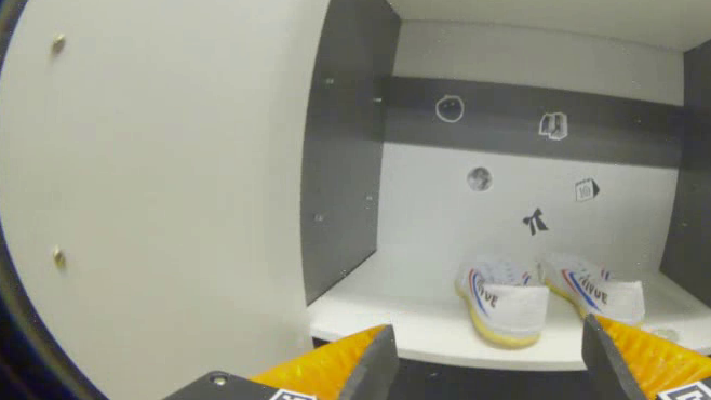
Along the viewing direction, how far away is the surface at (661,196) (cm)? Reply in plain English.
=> Seen from the camera, the surface at (661,196) lies at a depth of 40.6 cm.
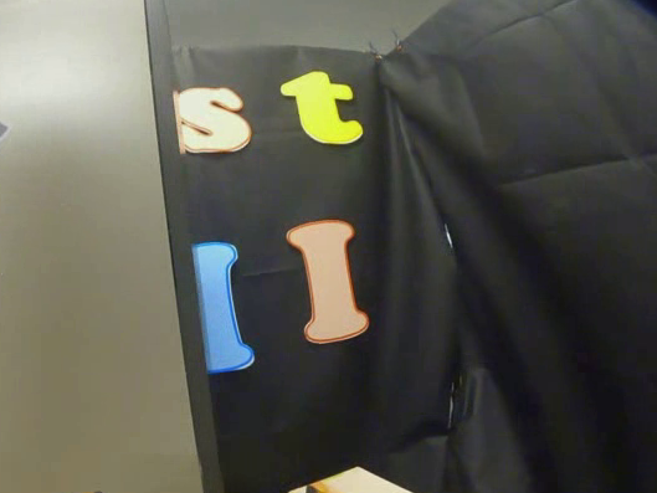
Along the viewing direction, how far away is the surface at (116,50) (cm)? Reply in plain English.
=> Seen from the camera, the surface at (116,50) lies at a depth of 26.3 cm.
